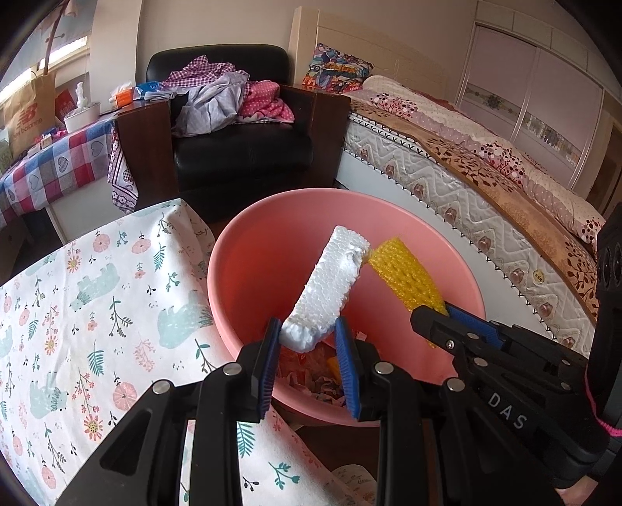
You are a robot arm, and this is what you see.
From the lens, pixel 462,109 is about 203.6 cm away.
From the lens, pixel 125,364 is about 12.7 cm away.
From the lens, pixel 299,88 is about 83.6 cm away.
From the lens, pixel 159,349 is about 14.2 cm away.
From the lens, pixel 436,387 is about 7.1 cm away.
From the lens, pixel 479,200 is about 58.7 cm away.
